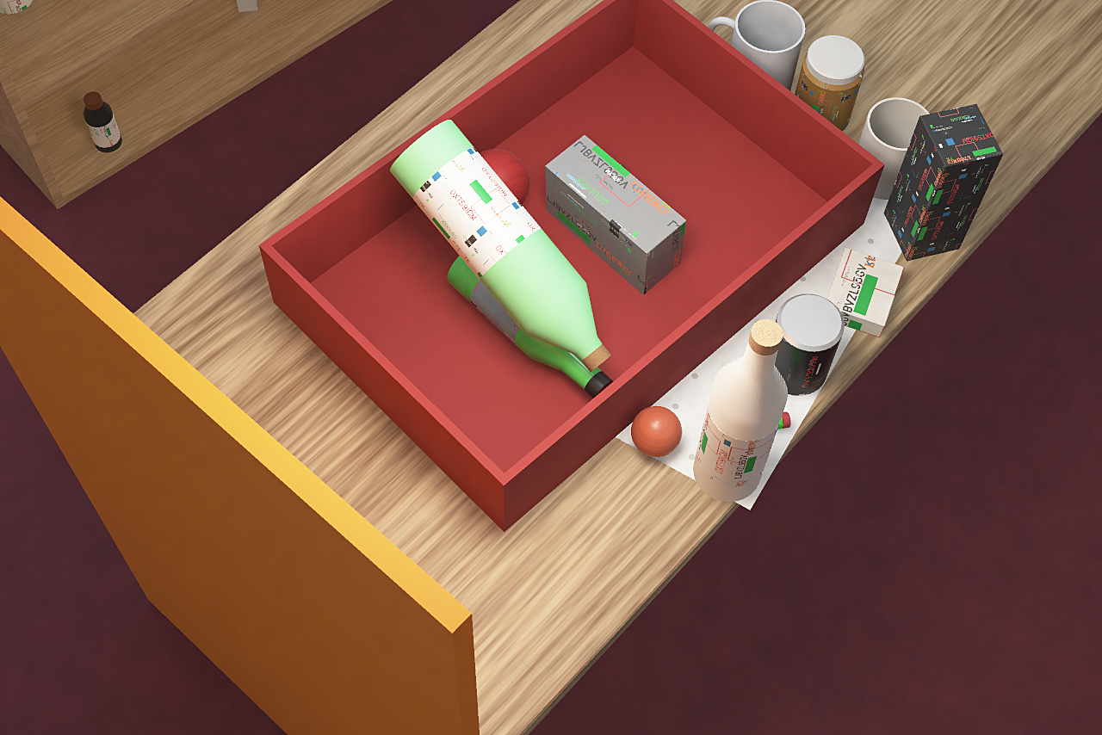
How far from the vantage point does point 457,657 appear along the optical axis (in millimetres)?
1107

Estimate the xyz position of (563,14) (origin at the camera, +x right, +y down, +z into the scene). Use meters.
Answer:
(0.017, -0.470, 2.011)

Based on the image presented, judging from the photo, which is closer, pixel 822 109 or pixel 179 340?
pixel 179 340

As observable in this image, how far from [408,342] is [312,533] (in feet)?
2.026

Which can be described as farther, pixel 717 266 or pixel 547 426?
pixel 717 266

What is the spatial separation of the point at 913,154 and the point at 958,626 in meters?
0.882

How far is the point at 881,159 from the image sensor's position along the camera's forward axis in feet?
5.947

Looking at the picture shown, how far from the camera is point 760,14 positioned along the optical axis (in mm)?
1906

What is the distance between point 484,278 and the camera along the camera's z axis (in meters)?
1.643

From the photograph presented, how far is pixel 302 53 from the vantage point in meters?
2.825

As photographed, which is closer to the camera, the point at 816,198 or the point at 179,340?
the point at 179,340

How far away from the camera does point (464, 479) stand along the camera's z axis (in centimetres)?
163.3

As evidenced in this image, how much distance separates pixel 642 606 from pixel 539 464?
194 millimetres

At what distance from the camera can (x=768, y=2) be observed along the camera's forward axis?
188.8 cm

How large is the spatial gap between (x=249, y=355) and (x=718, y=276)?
1.838ft

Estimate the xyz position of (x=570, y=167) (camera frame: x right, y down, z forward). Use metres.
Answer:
(0.023, -0.234, 1.765)

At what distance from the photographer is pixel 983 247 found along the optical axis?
265.3 cm
